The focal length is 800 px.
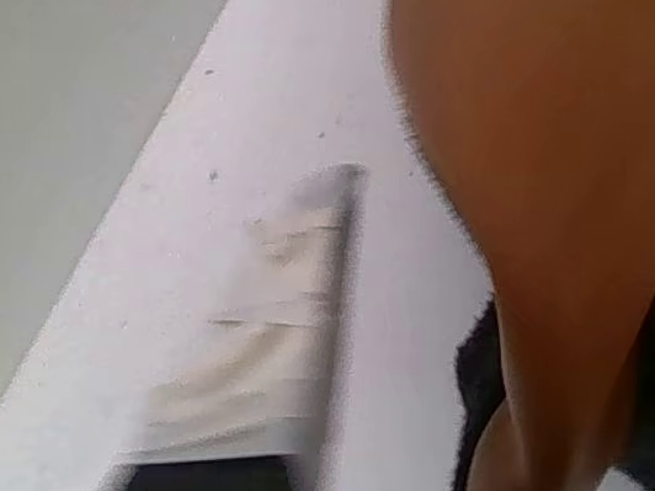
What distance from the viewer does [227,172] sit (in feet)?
0.734

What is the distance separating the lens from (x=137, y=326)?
7.88 inches

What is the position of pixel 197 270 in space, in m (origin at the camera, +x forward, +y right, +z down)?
(0.216, -0.033, 0.006)

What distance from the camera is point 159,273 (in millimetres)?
206

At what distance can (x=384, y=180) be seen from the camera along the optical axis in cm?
21.0

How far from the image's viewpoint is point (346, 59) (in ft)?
0.772

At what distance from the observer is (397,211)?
0.667ft

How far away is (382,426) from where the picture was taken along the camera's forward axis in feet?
0.577

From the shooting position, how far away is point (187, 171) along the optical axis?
21.8cm

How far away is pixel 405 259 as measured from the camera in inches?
7.72
